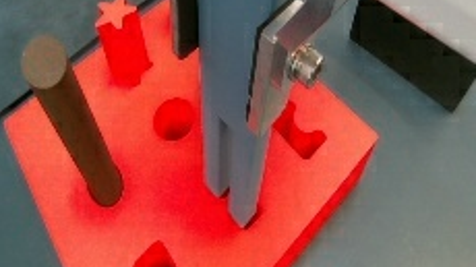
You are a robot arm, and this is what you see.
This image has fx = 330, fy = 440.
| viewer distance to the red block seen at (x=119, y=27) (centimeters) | 26.1 |
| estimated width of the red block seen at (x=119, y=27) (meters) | 0.033 |
